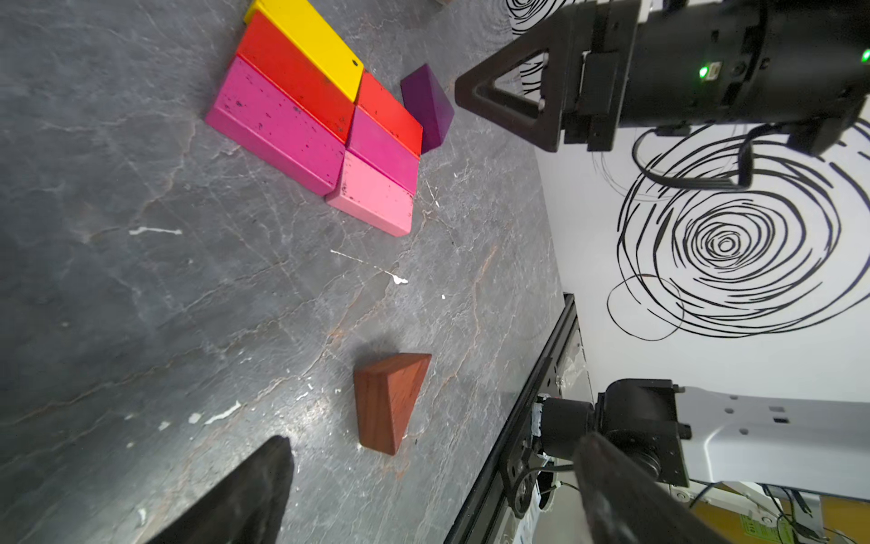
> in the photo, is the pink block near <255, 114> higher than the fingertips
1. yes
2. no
1.
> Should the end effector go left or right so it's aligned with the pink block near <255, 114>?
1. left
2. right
1.
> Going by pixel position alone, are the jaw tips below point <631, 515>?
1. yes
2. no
2.
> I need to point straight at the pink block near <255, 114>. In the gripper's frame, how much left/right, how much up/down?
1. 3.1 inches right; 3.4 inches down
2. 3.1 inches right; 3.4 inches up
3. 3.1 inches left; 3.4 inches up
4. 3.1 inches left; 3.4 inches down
3.
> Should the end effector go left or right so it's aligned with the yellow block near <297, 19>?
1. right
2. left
2.
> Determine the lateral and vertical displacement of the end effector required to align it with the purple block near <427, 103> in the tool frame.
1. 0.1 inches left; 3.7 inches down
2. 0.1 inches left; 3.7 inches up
2.
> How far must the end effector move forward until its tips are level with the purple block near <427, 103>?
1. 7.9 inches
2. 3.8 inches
1.
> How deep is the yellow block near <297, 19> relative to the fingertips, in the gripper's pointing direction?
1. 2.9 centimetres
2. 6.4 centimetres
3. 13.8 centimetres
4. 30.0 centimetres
3.
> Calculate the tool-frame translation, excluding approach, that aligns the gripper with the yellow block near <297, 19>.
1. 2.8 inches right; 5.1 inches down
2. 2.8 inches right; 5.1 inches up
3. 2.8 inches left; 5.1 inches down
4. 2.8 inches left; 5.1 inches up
4.
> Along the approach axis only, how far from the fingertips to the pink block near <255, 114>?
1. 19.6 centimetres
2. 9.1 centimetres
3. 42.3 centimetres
2.
